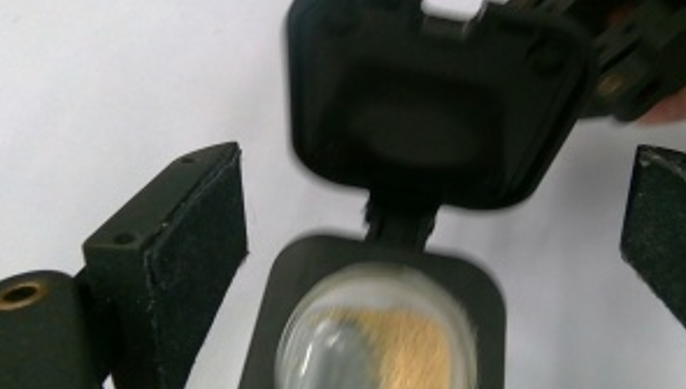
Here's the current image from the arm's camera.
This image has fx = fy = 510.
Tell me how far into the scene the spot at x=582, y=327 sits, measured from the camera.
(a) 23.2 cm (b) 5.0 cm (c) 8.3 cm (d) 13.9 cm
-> (a) 23.2 cm
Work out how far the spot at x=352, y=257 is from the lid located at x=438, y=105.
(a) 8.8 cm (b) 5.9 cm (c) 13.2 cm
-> (b) 5.9 cm
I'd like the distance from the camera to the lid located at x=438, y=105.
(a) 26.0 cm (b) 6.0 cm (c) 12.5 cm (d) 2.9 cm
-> (c) 12.5 cm
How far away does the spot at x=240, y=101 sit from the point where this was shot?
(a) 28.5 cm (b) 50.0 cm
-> (a) 28.5 cm
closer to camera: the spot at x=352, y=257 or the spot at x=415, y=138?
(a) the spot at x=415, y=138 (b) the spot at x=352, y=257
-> (a) the spot at x=415, y=138
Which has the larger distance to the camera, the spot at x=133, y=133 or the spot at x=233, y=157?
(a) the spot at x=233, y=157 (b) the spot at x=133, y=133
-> (b) the spot at x=133, y=133
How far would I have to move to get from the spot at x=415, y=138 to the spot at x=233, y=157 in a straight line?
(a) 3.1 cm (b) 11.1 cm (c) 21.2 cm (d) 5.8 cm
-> (d) 5.8 cm
